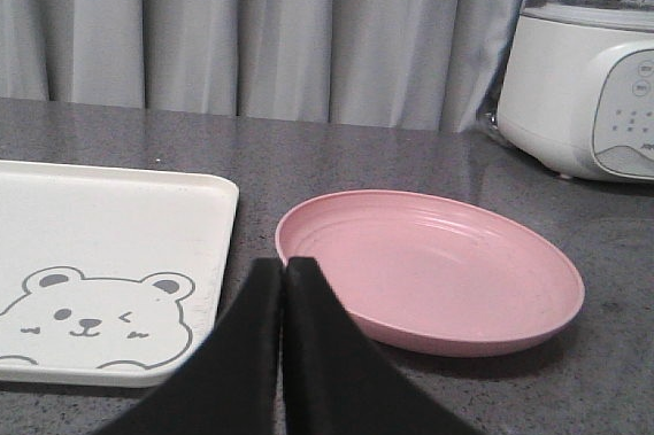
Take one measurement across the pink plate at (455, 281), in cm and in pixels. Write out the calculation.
Physical span: about 18.7 cm
Endpoints: (276, 233), (575, 314)
Span in the image = sqrt((575 - 276)^2 + (314 - 233)^2) = 310 px
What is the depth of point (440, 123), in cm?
79.5
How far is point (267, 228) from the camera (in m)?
0.458
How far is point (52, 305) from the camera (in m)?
0.335
